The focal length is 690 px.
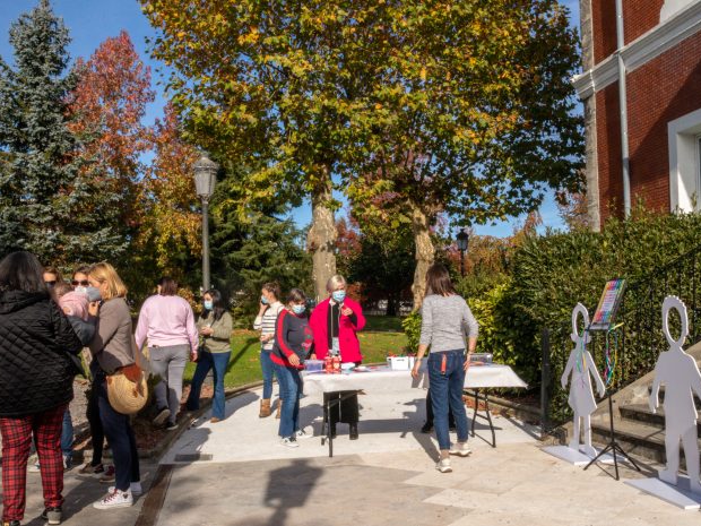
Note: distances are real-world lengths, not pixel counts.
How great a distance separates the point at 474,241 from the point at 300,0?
27947 mm

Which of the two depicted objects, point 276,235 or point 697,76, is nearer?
point 697,76

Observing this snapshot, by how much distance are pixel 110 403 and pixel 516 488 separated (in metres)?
3.66

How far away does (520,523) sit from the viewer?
210 inches

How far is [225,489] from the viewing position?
6.53 metres

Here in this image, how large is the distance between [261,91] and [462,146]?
600 cm

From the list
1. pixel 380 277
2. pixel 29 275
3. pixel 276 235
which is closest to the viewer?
pixel 29 275

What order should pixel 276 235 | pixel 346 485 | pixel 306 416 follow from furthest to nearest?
pixel 276 235 > pixel 306 416 > pixel 346 485

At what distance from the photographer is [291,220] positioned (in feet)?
108

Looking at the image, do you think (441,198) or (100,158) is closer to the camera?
(100,158)

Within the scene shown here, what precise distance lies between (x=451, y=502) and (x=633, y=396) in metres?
3.21

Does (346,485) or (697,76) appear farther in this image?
(697,76)

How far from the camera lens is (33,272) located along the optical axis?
504cm

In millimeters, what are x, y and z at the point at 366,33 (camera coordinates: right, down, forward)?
(430, -6068, 18379)

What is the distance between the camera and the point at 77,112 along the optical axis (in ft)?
65.2

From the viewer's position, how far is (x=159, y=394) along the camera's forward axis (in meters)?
9.20

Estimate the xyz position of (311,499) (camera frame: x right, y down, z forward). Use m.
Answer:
(-0.35, 2.09, 6.13)

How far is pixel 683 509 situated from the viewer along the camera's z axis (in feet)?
18.0

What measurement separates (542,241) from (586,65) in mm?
7637

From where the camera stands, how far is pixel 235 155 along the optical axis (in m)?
18.9

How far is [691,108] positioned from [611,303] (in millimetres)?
6725

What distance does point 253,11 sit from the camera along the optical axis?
16830 mm

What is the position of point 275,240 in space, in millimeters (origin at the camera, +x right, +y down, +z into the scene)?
(-3540, -1064, 32568)
